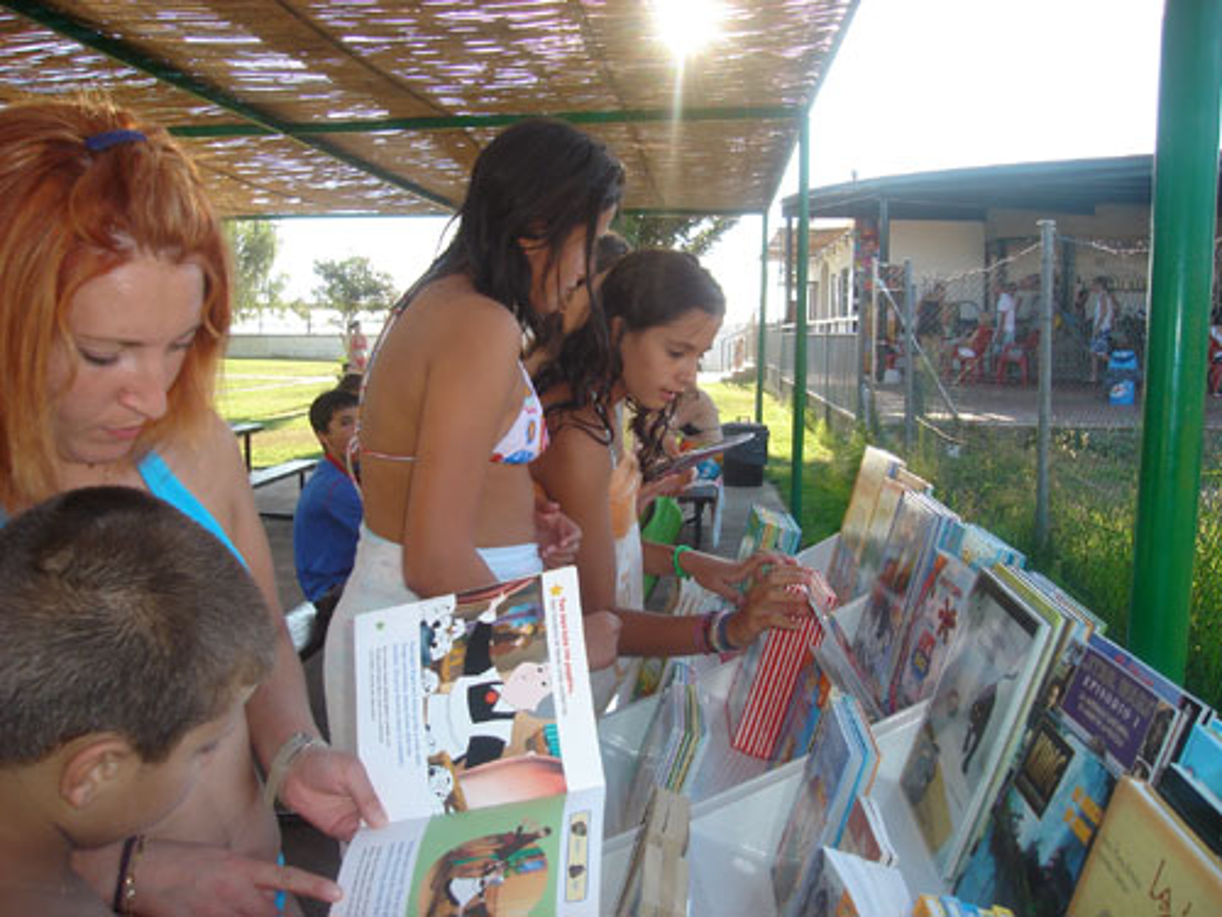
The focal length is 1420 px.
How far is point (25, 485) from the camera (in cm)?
143.0
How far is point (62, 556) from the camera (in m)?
1.204
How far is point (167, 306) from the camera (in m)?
1.435
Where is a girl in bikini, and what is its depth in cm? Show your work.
Position in the image: (472, 390)
Edges: (350, 747), (556, 125)
Size in the image = √((556 − 350)² + (747 − 125)²) = 655 px
Real size ≈ 84.8 cm
Depth = focal length × real size ÷ size in the image = 1420 × 84.8 ÷ 655 = 183.8 cm
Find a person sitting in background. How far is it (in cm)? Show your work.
Position in the image: (328, 504)
Edges: (323, 619), (338, 390)
Size in the image = √((338 − 323)² + (619 − 390)²) = 229 px
Real size ≈ 59.8 cm
Depth = focal length × real size ÷ size in the image = 1420 × 59.8 ÷ 229 = 370.8 cm
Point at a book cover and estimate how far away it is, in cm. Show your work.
Position in the image: (973, 720)
Edges: (939, 871), (1013, 595)
Size in the image = √((1013 − 939)² + (871 − 595)²) = 286 px
Real size ≈ 32.5 cm
Depth = focal length × real size ÷ size in the image = 1420 × 32.5 ÷ 286 = 161.4 cm
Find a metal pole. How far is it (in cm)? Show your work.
Position in the image: (800, 316)
Edges: (800, 522), (805, 116)
Size in the image = √((805 − 800)² + (522 − 116)²) = 406 px
Real size ≈ 142.2 cm
Depth = focal length × real size ÷ size in the image = 1420 × 142.2 ÷ 406 = 497.3 cm
